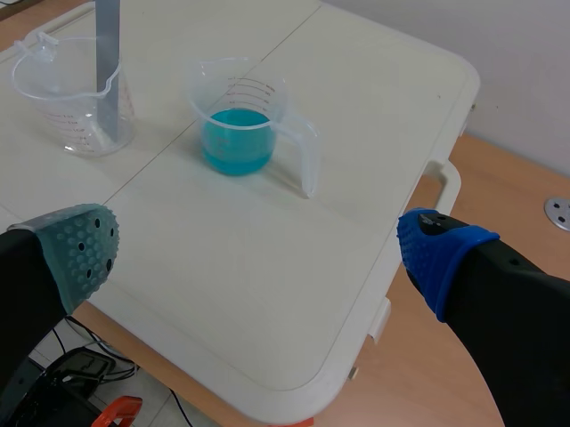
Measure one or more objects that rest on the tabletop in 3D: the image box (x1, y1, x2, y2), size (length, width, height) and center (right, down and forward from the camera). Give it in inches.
empty clear measuring cup: [190, 58, 319, 197]; [5.0, 3.6, 3.2]; [-1.3, -3.0, 13.4] in

